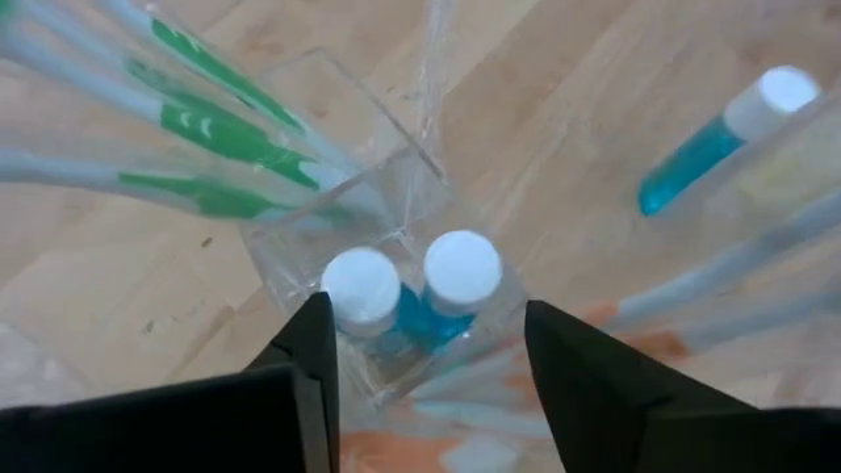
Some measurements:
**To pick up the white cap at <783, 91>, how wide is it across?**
18 mm, roughly.

